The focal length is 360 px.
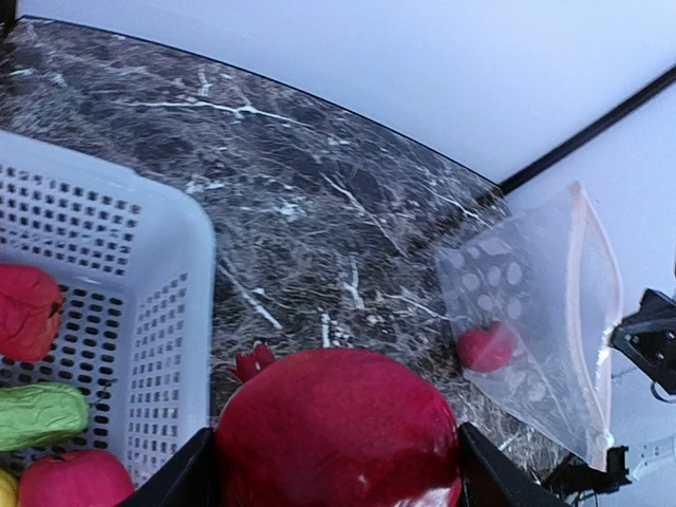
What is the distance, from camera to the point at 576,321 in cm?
23.1

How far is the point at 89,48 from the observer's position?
33.5 centimetres

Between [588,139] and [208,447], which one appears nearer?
[208,447]

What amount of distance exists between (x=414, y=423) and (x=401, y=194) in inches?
20.84

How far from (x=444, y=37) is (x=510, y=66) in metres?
0.17

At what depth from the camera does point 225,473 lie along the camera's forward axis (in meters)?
0.07

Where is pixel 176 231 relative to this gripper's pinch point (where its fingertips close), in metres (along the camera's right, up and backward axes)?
(-0.101, 0.069, -0.129)

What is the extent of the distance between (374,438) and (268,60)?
57.0 cm

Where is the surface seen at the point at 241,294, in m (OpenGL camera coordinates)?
(-0.083, -0.037, -0.336)

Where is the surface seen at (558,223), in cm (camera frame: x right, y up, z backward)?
(18.9, 2.6, -25.7)

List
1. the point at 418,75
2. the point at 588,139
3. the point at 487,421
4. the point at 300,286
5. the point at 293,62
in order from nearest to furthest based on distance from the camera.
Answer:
the point at 300,286 < the point at 487,421 < the point at 293,62 < the point at 418,75 < the point at 588,139

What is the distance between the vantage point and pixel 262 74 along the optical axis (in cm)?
53.1

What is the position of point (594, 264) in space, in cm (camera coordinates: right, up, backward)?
(21.2, -0.8, -23.7)

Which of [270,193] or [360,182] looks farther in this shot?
[360,182]

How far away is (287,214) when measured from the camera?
414mm

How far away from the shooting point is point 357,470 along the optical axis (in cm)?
6.6

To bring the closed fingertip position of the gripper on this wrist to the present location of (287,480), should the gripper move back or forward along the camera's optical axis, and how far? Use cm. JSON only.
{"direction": "back", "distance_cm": 2.6}

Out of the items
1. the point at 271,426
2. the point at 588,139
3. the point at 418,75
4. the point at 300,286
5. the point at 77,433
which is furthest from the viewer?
the point at 588,139

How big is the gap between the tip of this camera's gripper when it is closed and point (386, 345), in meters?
0.33

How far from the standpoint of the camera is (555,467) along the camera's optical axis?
1.748 feet

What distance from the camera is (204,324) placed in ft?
0.64

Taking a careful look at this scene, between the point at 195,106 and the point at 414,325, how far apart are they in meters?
0.40

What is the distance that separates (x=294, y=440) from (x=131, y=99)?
1.360 ft

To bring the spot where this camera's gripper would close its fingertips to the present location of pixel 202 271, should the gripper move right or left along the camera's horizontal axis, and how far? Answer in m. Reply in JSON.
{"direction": "left", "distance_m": 0.078}

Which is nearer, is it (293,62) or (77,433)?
(77,433)

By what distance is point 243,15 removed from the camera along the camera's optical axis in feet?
1.41

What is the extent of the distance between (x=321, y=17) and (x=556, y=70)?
508 mm
